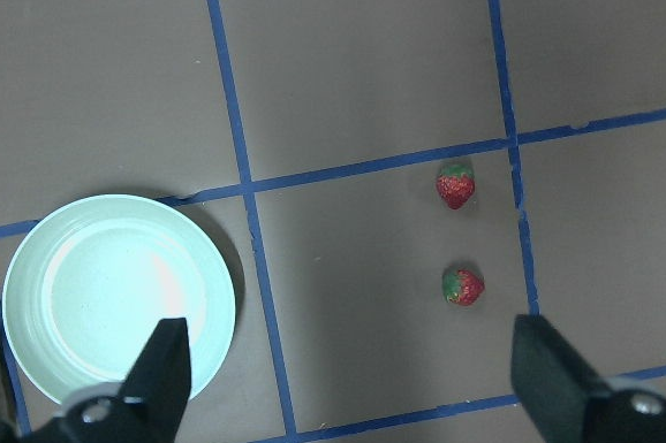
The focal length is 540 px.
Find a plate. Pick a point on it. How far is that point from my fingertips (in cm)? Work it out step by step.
Where the fingertips would meet: pixel (349, 329), depth ≈ 15.9 cm
Plate: pixel (111, 265), depth ≈ 45.7 cm
Ahead = object depth − fingertip depth = 45.7 − 15.9 = 29.8 cm
Right of the fingertips ≈ -18.1 cm
Down from the fingertips ≈ 1.7 cm
Total distance = √(ahead² + right² + down²) = √(29.8² + (-18.1)² + 1.7²) = 34.9 cm
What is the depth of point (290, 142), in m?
0.459
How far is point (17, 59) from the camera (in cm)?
44.7
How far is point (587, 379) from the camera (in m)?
0.111
